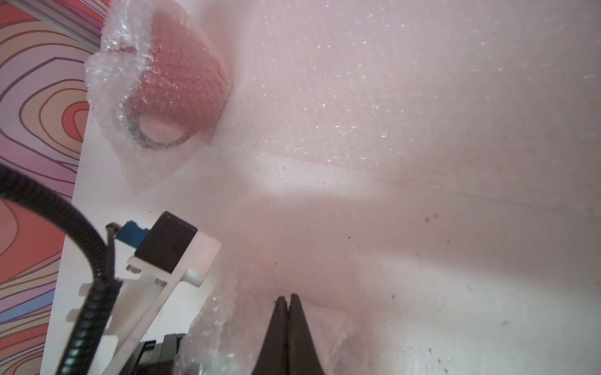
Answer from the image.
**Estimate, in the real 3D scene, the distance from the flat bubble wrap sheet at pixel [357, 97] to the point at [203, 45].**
My estimate is 15.5 centimetres.

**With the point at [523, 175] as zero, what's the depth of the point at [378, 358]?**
The gap is 2.2 centimetres.

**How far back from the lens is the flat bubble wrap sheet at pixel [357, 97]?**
It's 17.5 centimetres away.

